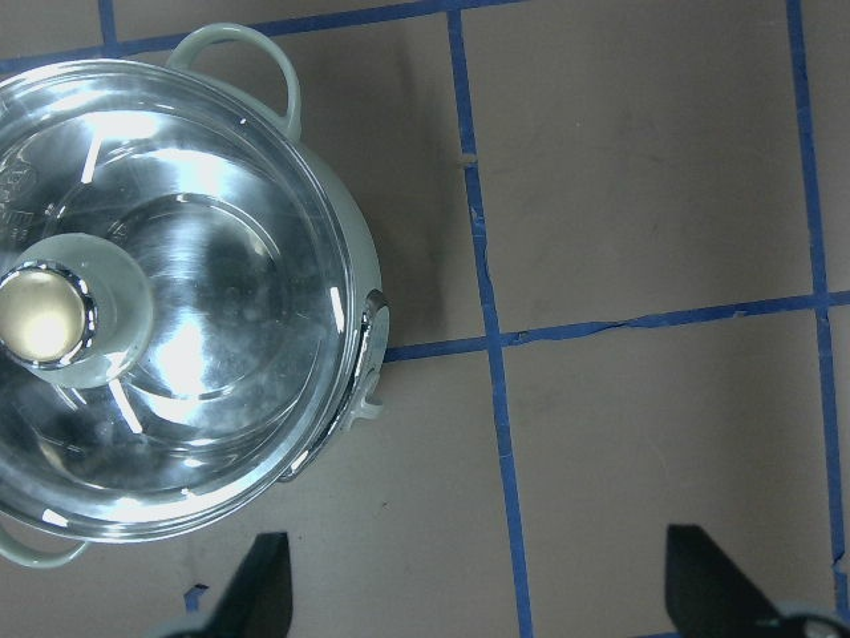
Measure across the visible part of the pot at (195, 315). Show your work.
Physical span ≈ 25.2 cm
Edge pixels: (194, 32), (194, 528)
Span in pixels = 528 - 32 = 496 px
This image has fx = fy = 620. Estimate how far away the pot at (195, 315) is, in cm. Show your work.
Depth = focal length · physical span / span in pixels = 620 · 25.2 / 496 = 31.5 cm
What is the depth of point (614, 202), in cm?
43.6
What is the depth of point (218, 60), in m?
0.432
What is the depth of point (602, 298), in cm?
44.1
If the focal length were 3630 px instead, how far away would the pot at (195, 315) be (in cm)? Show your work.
Depth = focal length · physical span / span in pixels = 3630 · 25.2 / 496 = 184.4 cm
